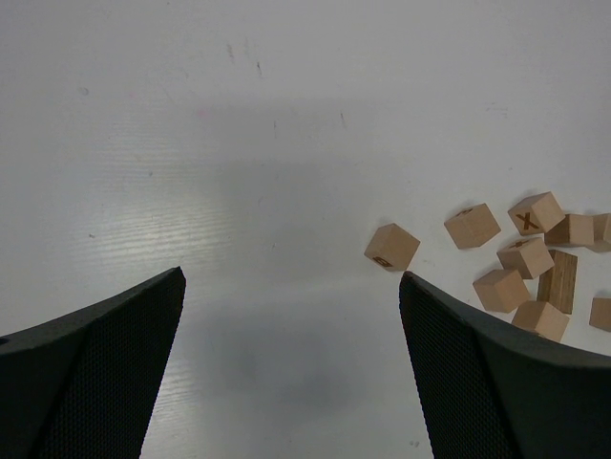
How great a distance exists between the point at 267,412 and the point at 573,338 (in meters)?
0.318

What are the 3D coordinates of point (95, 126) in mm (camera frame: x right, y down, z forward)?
(-165, -83, 293)

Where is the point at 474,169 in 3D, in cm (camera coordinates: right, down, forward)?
(17.2, -6.2, 37.3)

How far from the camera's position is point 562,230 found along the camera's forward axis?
1.196 ft

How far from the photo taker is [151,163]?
0.300 m

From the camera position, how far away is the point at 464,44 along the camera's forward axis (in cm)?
38.8

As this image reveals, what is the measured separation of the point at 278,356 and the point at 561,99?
1.344ft

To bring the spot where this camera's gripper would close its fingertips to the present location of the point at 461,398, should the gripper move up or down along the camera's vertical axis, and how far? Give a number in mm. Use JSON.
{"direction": "down", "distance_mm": 22}

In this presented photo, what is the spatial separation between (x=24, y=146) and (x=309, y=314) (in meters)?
0.257

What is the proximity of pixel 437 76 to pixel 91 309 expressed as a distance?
379 mm

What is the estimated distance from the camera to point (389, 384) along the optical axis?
327mm

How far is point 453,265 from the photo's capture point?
356 mm

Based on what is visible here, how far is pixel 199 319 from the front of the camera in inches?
11.63

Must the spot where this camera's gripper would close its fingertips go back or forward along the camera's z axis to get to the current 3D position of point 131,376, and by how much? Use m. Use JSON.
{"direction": "back", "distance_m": 0.044}

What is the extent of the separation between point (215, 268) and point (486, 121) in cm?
30.8

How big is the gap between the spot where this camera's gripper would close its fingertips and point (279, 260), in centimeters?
16.7

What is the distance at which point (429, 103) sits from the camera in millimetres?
369

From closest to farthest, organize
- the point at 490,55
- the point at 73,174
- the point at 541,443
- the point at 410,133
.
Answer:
1. the point at 541,443
2. the point at 73,174
3. the point at 410,133
4. the point at 490,55

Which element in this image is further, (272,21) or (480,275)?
(480,275)

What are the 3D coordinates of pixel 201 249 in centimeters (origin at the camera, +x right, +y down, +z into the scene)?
(-8.3, 1.4, 30.2)

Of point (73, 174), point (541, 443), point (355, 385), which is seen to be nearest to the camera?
point (541, 443)

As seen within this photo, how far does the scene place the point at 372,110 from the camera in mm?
353

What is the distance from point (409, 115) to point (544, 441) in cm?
34.1

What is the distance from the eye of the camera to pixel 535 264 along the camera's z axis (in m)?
0.343

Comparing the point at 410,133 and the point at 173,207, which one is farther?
the point at 410,133

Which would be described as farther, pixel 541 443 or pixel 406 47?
pixel 406 47

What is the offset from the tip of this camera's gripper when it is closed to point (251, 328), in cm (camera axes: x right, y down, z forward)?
(-3.7, 6.1, 15.5)
